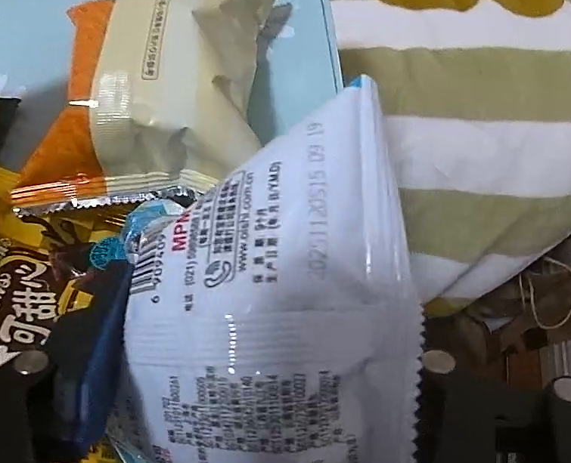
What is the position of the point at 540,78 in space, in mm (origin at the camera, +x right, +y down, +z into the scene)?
(228, -122, 348)

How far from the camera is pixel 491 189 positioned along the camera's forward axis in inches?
14.34

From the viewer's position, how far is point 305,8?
187 millimetres

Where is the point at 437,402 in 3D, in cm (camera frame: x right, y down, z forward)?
(2.8, 3.2, 7.9)

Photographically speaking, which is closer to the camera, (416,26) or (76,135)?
(76,135)

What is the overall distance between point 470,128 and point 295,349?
330mm

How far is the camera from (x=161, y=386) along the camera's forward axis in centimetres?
8.8

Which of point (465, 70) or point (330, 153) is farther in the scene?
point (465, 70)

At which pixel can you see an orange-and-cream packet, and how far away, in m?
[169, 86], 0.130 m

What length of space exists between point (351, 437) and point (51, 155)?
0.121 metres

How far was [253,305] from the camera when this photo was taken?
0.083m

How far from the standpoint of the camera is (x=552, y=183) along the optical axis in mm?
359

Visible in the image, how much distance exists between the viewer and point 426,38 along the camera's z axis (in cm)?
36.3

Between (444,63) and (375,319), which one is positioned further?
(444,63)

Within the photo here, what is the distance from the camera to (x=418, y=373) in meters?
0.079

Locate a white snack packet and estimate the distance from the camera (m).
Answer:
(290, 319), 0.080 m

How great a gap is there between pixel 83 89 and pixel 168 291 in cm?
7.7

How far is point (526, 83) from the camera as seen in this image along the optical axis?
0.349 metres

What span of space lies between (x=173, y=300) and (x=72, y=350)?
0.076 feet
